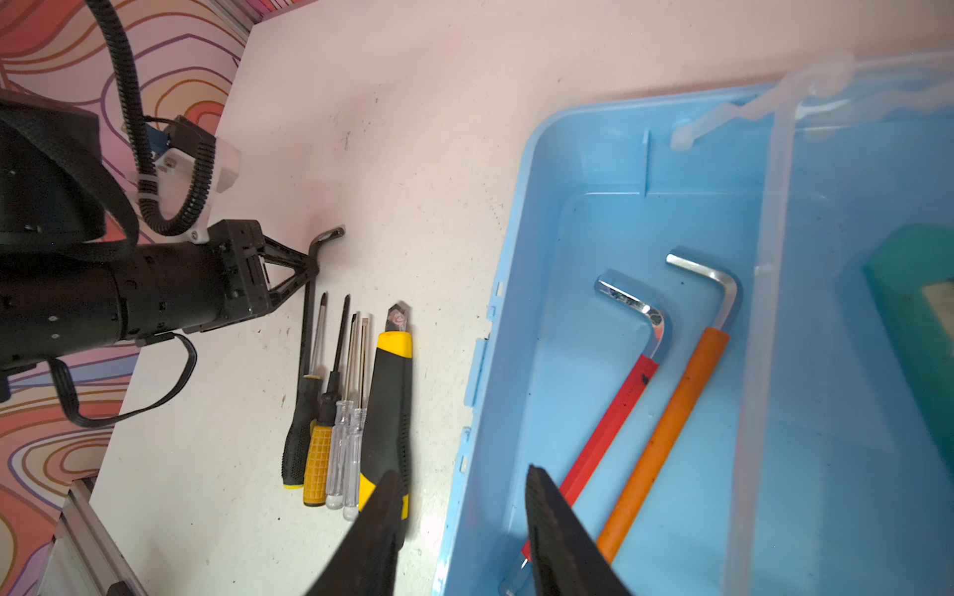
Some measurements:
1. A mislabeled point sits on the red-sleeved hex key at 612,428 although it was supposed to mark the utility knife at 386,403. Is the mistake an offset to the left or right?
right
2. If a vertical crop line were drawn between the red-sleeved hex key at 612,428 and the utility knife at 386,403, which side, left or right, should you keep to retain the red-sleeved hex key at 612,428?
right
